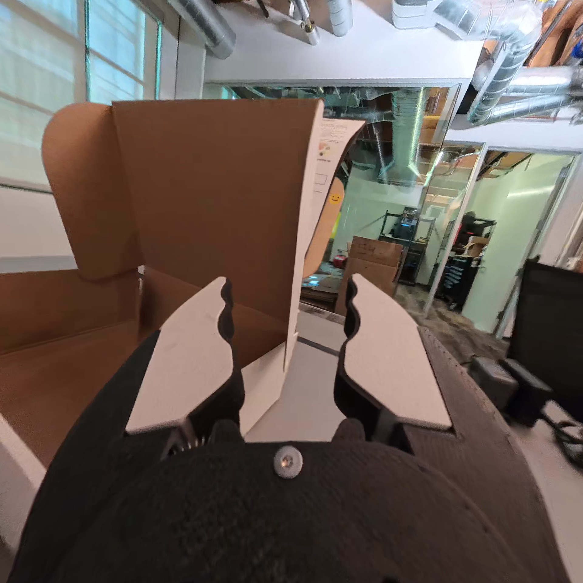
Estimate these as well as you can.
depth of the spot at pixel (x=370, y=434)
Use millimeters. Around 68mm.
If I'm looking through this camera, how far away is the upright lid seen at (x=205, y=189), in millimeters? Looks like 295mm.
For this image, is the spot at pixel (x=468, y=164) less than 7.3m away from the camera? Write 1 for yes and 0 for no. 1
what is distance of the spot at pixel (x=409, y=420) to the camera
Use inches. Maybe 2.4in.
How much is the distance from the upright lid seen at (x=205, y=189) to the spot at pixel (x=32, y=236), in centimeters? Roughly 307.0cm.
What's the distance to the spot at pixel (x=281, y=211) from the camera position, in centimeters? 25.7cm or so.
